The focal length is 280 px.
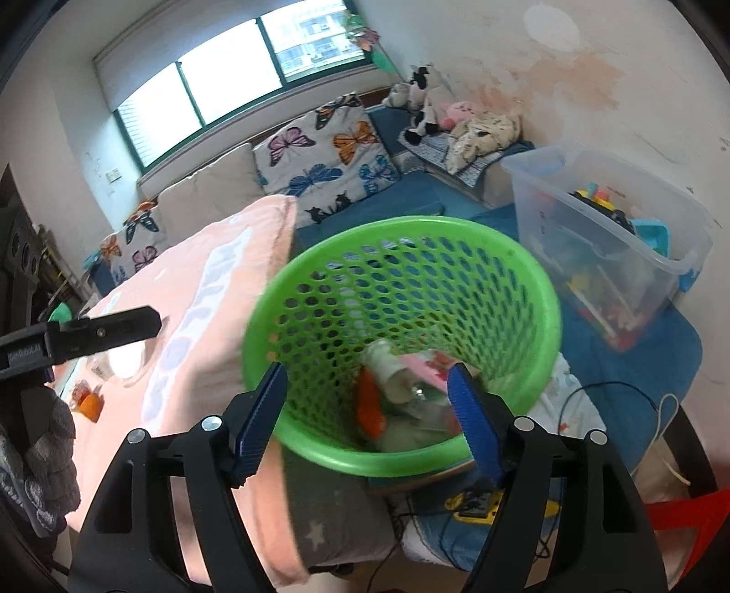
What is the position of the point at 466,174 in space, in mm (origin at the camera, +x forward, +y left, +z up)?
(817, -323, 388)

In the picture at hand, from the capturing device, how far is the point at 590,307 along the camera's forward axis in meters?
0.41

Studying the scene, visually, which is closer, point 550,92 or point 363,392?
point 363,392

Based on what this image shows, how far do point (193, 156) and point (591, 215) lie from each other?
7.452ft

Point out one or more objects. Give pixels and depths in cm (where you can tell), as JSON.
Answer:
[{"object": "green perforated basket", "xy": [456, 256], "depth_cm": 30.7}, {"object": "clear plastic storage bin", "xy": [612, 242]}, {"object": "orange wrapper", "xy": [370, 406], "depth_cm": 33.9}, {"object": "white bottle", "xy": [388, 365], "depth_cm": 35.1}, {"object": "red stool", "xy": [685, 516]}]

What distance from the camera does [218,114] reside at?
160.4 centimetres

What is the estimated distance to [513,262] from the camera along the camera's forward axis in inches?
9.29

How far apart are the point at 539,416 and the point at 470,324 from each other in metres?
0.22

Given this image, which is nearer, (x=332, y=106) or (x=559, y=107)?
(x=559, y=107)

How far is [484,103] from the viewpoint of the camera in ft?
2.77

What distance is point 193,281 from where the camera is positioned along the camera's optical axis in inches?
16.19

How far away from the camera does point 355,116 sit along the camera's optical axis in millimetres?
1078

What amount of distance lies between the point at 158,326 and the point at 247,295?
0.613 ft

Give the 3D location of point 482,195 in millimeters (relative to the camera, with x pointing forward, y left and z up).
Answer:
(833, -379, 328)

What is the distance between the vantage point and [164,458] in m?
0.05

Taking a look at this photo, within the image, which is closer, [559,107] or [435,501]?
[435,501]

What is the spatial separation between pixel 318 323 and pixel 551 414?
0.40m

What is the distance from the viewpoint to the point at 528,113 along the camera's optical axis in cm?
66.0
